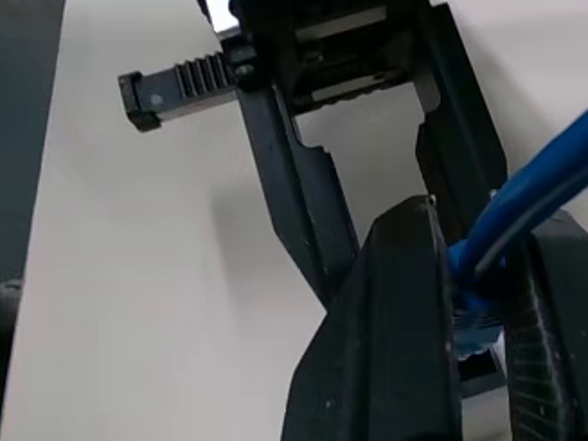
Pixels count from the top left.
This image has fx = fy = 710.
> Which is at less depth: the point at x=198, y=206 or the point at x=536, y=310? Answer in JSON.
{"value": "point at x=536, y=310"}
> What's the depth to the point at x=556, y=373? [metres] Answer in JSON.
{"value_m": 0.063}
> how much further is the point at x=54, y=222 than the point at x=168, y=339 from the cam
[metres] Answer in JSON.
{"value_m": 0.036}
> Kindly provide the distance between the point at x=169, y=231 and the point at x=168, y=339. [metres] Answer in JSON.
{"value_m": 0.035}
